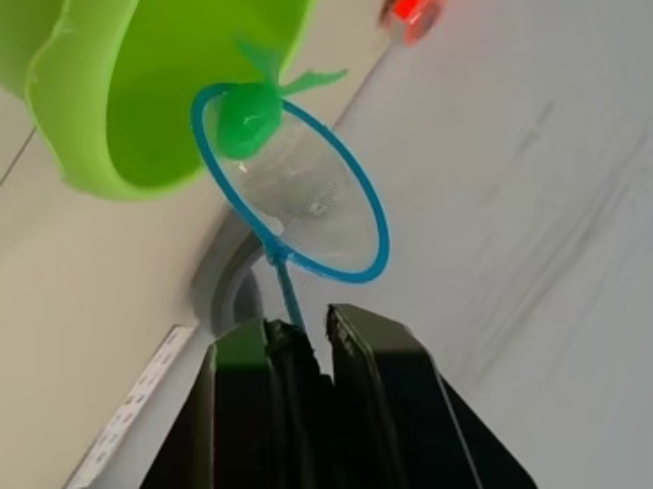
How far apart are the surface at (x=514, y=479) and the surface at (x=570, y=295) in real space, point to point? 523 mm
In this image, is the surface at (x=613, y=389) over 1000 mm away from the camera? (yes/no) no
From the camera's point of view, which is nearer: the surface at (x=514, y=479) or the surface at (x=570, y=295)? the surface at (x=514, y=479)
